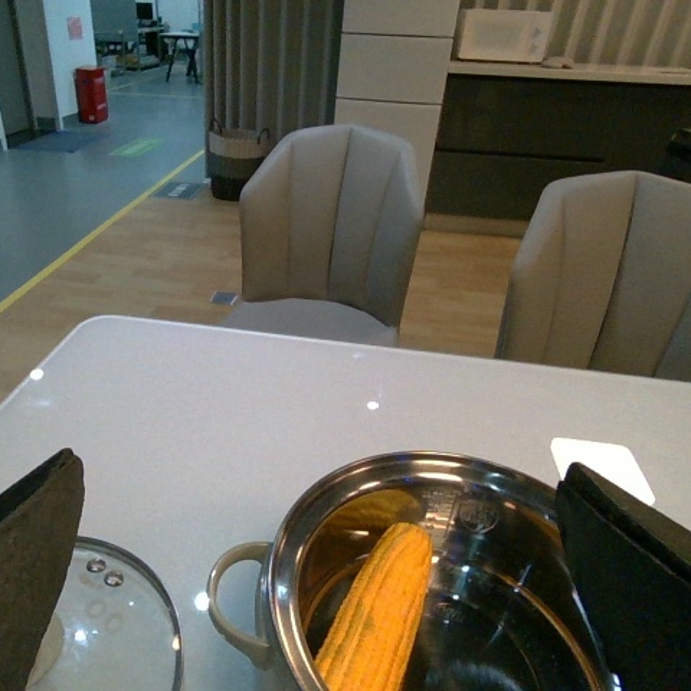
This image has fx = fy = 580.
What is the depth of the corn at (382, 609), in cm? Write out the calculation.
True size: about 4.7 cm
Opposite edges: (344, 598), (420, 621)
Size in pixels = sqrt((420 - 344)^2 + (621 - 598)^2) = 79 px
Distance from the camera = focal length * true size / size in pixels = 580 * 4.7 / 79 = 34.5 cm
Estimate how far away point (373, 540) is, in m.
0.41
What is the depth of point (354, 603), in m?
0.34
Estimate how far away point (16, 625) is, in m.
0.08
